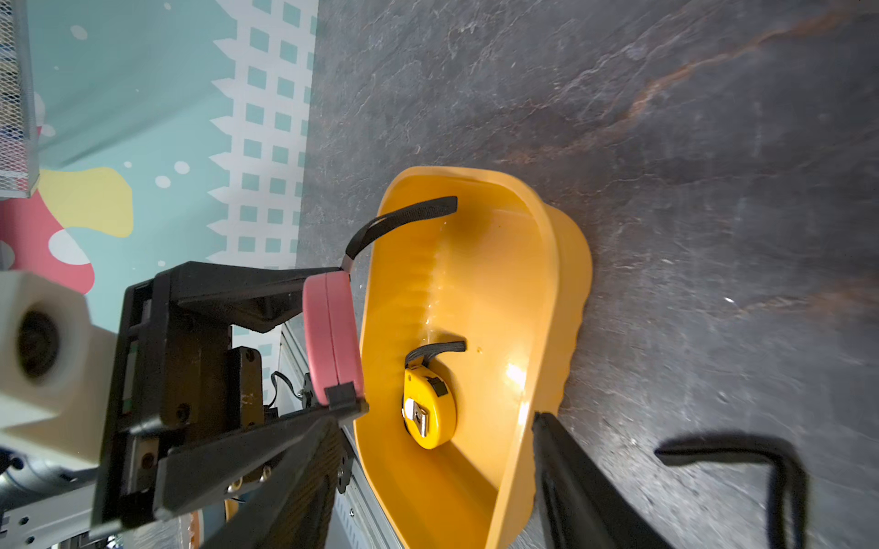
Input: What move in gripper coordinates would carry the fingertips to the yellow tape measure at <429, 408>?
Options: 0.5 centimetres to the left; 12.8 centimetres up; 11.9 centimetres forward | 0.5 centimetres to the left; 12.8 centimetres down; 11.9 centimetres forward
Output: 0.5 centimetres to the left; 12.8 centimetres down; 11.9 centimetres forward
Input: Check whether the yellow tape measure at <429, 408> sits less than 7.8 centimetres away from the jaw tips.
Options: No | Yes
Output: No
